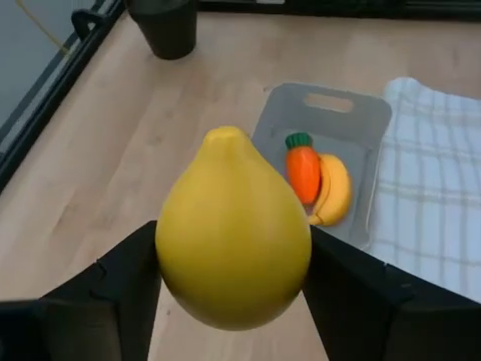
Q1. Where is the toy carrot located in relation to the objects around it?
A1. The carrot is in the grey tray, next to the banana.

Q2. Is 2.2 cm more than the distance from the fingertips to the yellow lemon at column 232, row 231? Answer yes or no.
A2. no

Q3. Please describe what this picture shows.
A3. A robot gripper's view shows a yellow, lemon-shaped object close to the camera above a wooden surface, with a grey tray containing a toy carrot and a toy banana beside a checked white cloth.

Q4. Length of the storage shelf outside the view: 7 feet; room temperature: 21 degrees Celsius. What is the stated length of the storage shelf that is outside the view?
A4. 7 feet

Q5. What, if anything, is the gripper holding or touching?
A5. The gripper is holding a yellow, lemon-shaped object.

